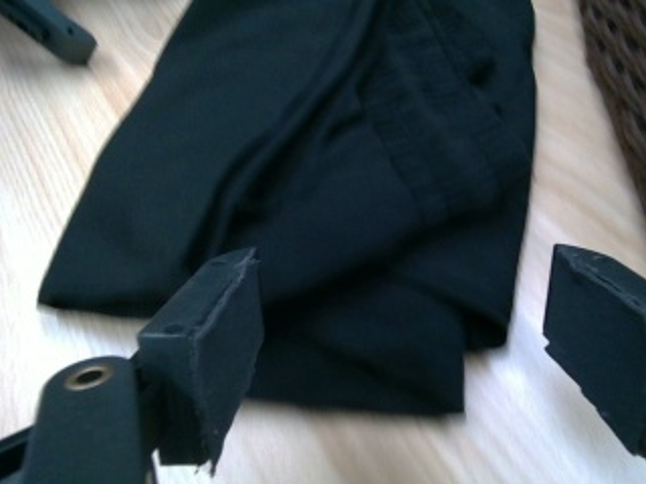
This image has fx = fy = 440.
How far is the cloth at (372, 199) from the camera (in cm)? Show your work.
True size ≈ 18.1 cm
Opposite edges: (92, 178), (525, 211)
Apparent size = √((525 − 92)² + (211 − 178)²) = 434 px
Distance = focal length × true size / apparent size = 440 × 18.1 / 434 = 18.4 cm
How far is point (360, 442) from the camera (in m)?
0.135
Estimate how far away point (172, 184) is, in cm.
17.5
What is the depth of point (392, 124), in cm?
19.7
